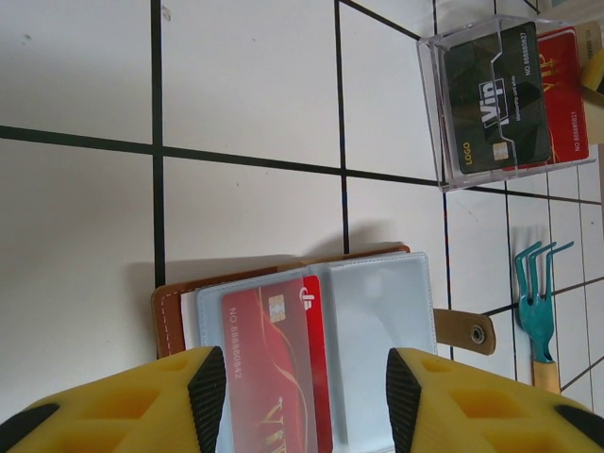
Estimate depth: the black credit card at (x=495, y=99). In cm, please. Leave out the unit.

24.1

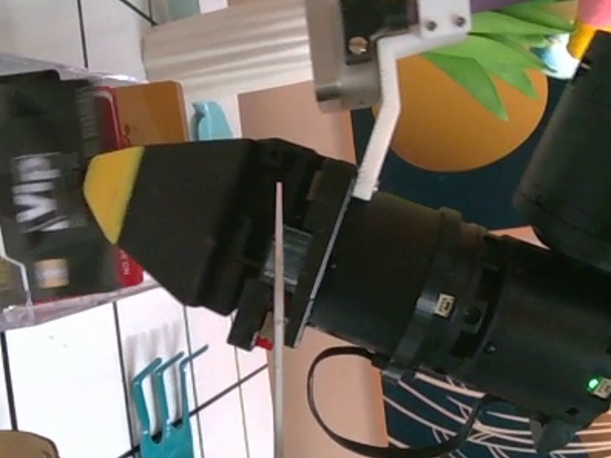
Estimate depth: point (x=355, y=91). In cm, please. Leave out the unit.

20.4

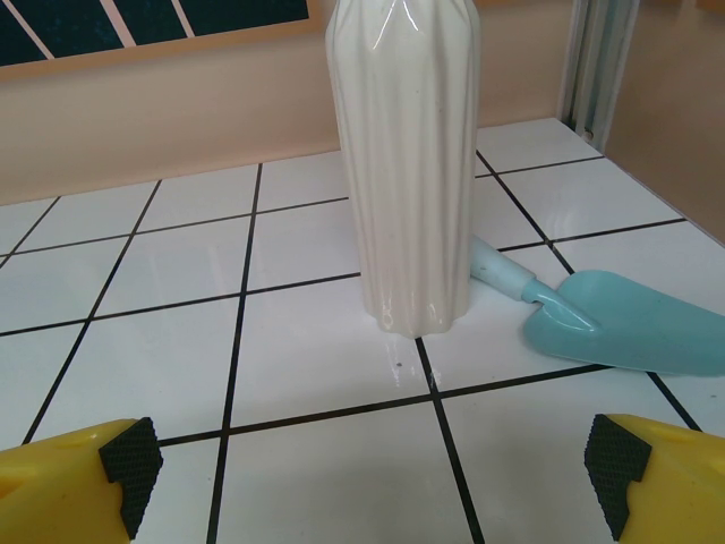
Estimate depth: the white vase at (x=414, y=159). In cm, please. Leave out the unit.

17.3

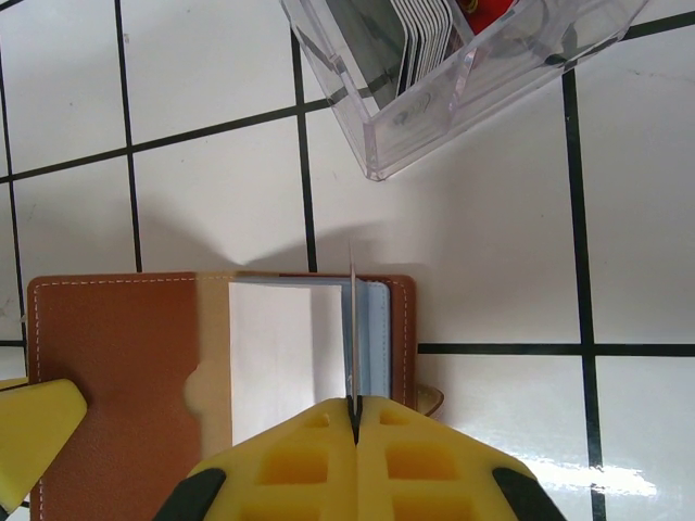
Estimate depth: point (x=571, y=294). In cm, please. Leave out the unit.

14.2

